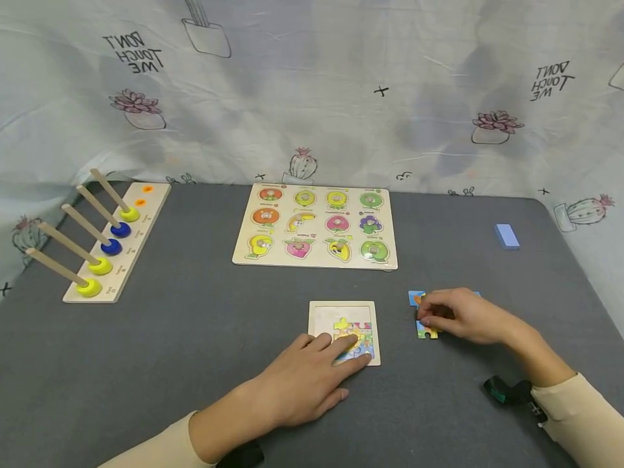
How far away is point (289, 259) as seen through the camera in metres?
0.56

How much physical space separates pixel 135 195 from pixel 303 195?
0.34 metres

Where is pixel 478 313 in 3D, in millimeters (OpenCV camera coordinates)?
(227, 120, 391)

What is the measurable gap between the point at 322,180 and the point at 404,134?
20.7cm

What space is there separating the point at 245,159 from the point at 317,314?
378mm

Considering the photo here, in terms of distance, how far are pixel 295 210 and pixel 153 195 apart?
11.47 inches

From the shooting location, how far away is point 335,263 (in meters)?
0.55

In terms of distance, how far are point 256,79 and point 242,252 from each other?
31.9 cm

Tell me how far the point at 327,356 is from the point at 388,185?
0.43 meters

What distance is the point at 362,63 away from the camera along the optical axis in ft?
1.46

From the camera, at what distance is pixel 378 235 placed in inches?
23.27

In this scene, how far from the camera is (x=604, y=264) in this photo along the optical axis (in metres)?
0.51

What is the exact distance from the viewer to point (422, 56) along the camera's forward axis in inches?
16.98

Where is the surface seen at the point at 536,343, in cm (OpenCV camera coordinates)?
(28.0, 15.3, 35.3)

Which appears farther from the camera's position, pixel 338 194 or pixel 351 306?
pixel 338 194

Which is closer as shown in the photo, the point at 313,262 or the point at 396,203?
the point at 313,262

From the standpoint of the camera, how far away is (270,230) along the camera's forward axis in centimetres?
60.2

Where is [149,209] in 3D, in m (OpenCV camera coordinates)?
(-0.318, -0.053, 0.634)

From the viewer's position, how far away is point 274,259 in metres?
0.56

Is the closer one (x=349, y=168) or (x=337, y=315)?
(x=337, y=315)

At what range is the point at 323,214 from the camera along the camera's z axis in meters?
0.63
